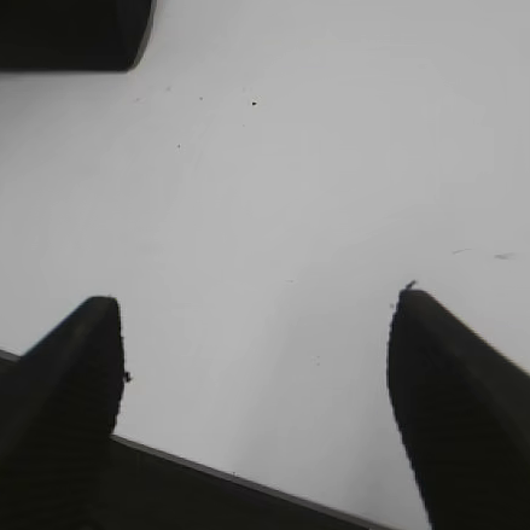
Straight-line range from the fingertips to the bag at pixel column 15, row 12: 42.2 centimeters.
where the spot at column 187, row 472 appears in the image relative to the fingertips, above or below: Below.
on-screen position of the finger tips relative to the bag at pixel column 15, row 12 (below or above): Below.
